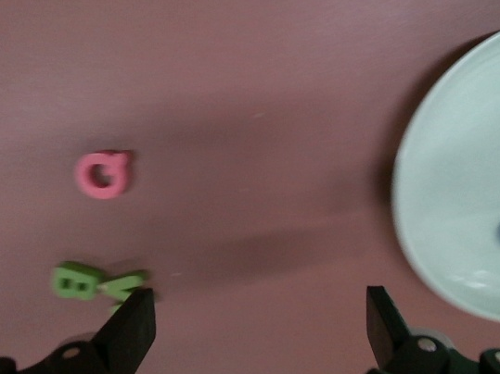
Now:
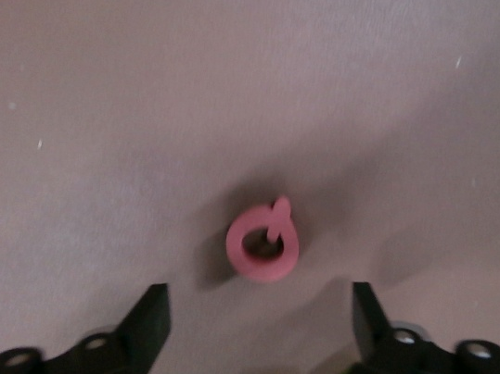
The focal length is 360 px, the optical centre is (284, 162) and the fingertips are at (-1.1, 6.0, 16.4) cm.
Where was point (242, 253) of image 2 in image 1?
[83, 177]
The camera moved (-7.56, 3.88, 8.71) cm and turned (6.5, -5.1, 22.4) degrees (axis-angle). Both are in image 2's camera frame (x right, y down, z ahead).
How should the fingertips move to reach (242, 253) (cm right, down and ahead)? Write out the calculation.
Same point in image 1: (83, 177)
Lens distortion: small
Corrected for the turn = (83, 177) rotated by (-6.5, 5.1, -22.4) degrees = (146, 284)
Shift in x = 146 - 242 = -96 px
Pixels from centre = 146 - 284 = -138 px
Depth = (focal length * move right - pixels from centre * move ahead) / shift = (360 * (-7.56) - (-138) * 8.71) / (-96) = (-2721.6 - (-1201.98)) / (-96) = -1519.62 / (-96) = 15.8 cm
Right of the camera = (x - centre x) * depth / focal length = (242 - 284) * 15.8 / 360 = -1.8 cm
Down from the camera = (y - centre y) * depth / focal length = (253 - 162) * 15.8 / 360 = 4.0 cm
Offset = (right, down, depth) - fingertips = (-1.8, 4.0, 15.8) - (-1.1, 6.0, 16.4) = (-0.7, -2.0, -0.6) cm
Between the fingers? no
